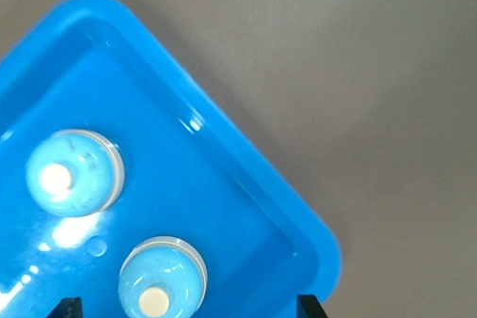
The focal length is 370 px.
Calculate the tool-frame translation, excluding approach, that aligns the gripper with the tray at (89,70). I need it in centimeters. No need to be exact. left by 8cm, up by 12cm
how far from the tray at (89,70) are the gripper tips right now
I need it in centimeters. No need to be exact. 19cm
